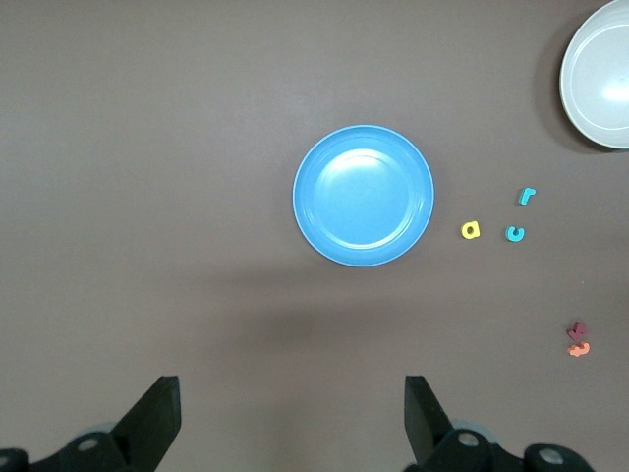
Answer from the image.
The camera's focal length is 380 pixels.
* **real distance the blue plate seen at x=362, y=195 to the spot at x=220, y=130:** 222 millimeters
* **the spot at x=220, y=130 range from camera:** 540 millimeters
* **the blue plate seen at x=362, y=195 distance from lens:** 548 millimeters
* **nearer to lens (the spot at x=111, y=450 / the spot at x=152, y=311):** The spot at x=111, y=450
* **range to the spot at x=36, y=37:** 519 millimeters
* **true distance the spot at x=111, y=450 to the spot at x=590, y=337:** 698 millimeters
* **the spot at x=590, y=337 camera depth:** 594 millimeters
